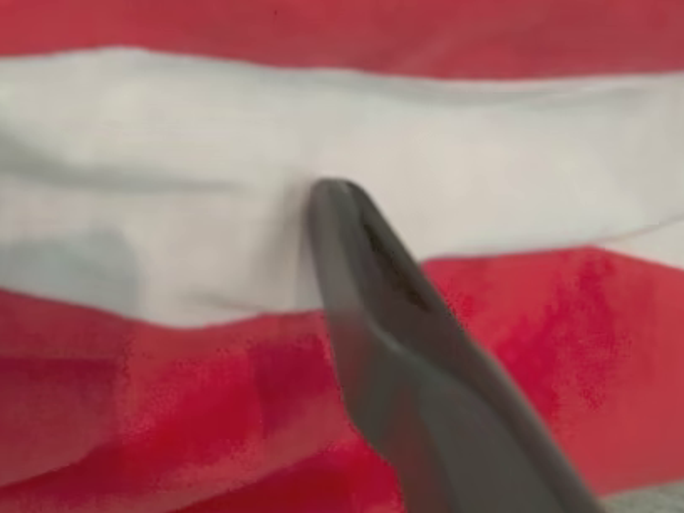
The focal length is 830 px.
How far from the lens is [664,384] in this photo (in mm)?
144

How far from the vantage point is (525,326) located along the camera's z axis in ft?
0.452

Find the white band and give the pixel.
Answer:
(124, 153)

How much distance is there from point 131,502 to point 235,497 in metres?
0.016

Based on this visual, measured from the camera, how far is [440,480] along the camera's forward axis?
7.7cm

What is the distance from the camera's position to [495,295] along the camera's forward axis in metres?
0.134

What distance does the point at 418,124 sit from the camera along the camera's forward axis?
116mm

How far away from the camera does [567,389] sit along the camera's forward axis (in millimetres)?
139

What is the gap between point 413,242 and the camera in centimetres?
12.3

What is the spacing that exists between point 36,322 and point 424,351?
0.165 feet

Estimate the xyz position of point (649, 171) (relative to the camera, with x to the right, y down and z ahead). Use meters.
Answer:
(0.043, -0.013, 0.132)

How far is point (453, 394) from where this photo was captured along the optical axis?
81mm

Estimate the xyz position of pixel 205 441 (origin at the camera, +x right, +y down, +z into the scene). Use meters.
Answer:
(-0.019, 0.026, 0.119)

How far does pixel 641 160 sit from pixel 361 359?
6.2cm

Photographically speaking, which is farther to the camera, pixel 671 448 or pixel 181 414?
pixel 671 448
